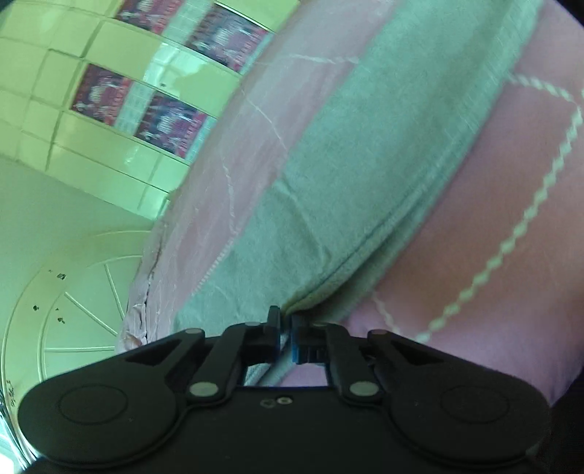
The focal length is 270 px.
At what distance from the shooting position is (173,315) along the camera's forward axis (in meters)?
0.565

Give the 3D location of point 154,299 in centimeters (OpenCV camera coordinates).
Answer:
(-44.4, 16.0, 83.1)

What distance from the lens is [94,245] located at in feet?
4.698

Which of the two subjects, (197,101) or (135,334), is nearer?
(135,334)

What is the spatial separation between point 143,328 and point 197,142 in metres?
1.430

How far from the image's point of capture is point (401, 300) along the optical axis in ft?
0.434

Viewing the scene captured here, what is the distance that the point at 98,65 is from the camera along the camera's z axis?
121.6 cm

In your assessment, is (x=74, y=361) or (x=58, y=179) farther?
(x=58, y=179)

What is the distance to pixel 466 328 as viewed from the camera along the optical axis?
0.324 feet

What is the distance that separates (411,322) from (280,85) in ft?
1.749

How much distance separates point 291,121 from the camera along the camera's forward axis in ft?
1.150

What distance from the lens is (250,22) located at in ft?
4.432

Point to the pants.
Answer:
(346, 175)

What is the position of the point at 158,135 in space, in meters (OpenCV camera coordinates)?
(-0.932, -0.837, 1.687)

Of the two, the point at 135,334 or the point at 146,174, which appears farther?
the point at 146,174

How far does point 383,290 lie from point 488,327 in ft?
0.197

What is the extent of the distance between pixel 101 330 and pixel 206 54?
5.881ft

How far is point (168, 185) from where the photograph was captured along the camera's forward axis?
1943 mm
